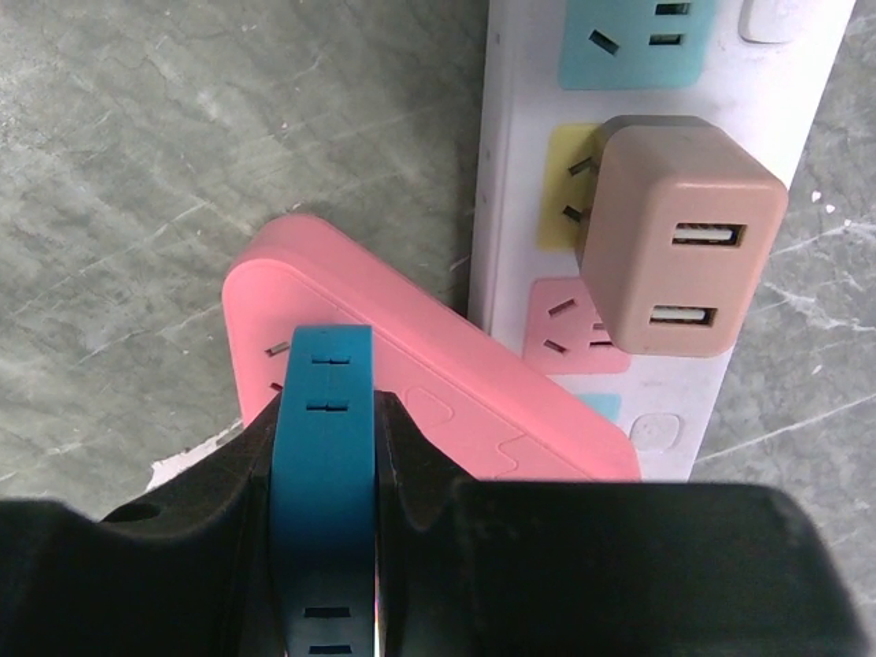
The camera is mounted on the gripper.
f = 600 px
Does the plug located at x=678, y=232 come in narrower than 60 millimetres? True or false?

true

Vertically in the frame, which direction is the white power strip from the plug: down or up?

up

